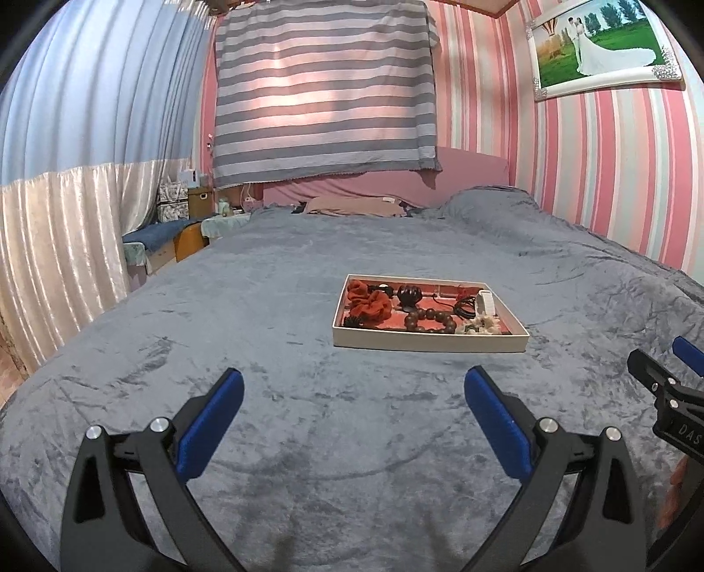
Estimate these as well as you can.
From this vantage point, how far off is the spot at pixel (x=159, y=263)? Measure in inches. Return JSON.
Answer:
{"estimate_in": 58.2}
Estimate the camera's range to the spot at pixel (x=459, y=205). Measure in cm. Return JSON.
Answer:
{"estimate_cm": 163.1}
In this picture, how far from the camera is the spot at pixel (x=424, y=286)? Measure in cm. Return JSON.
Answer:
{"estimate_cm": 61.2}
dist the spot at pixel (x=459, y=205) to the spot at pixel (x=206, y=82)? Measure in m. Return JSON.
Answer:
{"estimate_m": 2.361}
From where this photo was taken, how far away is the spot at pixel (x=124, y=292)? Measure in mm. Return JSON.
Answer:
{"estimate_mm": 1187}
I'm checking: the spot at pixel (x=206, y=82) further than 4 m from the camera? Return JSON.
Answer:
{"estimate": false}
